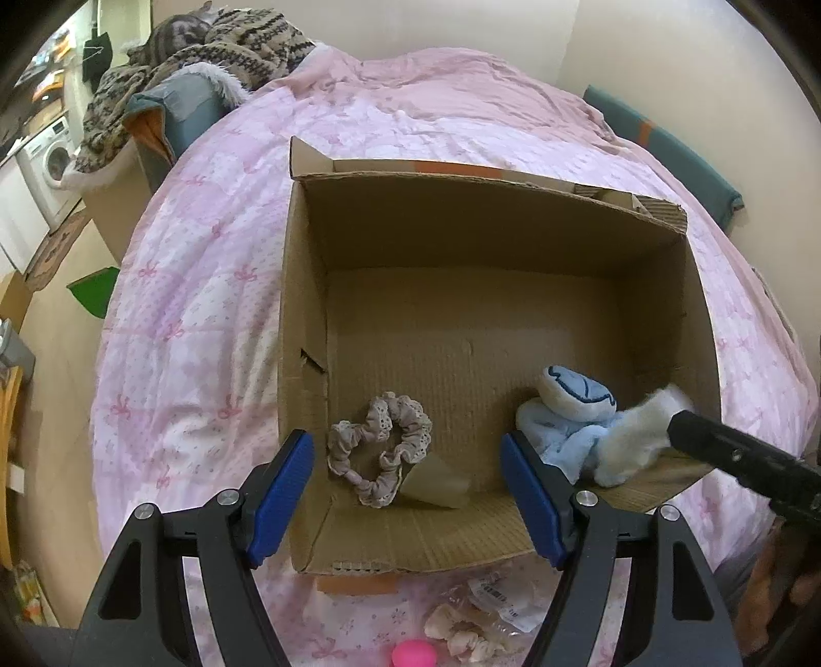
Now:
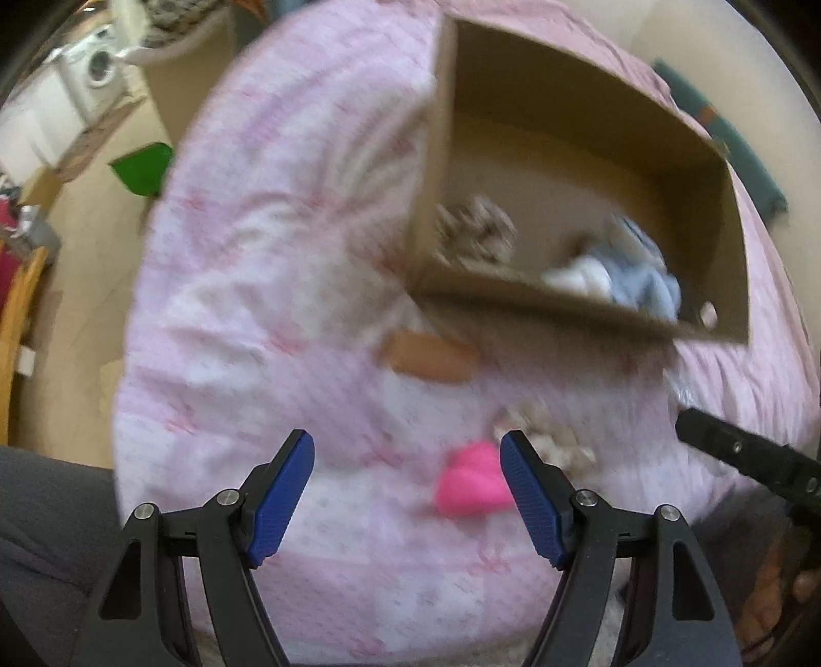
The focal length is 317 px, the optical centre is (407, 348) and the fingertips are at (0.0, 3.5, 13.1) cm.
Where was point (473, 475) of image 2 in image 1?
out of view
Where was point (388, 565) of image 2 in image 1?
out of view
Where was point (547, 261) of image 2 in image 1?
[473, 441]
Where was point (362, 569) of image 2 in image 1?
out of view
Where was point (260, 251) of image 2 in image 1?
[183, 479]
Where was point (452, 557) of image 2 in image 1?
out of view
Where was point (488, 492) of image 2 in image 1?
out of view
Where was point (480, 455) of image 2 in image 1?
[415, 652]
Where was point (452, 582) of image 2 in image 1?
out of view
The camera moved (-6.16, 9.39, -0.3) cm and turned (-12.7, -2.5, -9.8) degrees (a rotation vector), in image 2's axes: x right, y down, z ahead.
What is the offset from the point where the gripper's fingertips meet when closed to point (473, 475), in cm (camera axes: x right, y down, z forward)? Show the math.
In image 1: out of view, so can't triangulate
Estimated depth: about 14.1 cm
Right of the camera: about 3.2 cm
Down from the camera: about 6.1 cm
Offset = (right, down, depth) - fingertips = (3.2, 6.1, 14.1) - (0.0, 3.5, 13.1) = (3.2, 2.6, 1.0) cm
Is that point where the fingertips would close? no
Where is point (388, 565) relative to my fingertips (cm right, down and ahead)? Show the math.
In image 1: out of view, so can't triangulate
Estimated depth: about 14.2 cm
Right of the camera: about -1.0 cm
Down from the camera: about 11.7 cm
Offset = (right, down, depth) - fingertips = (-1.0, 11.7, 14.2) - (0.0, 3.5, 13.1) = (-1.0, 8.2, 1.1) cm
Is that point where the fingertips would close? no
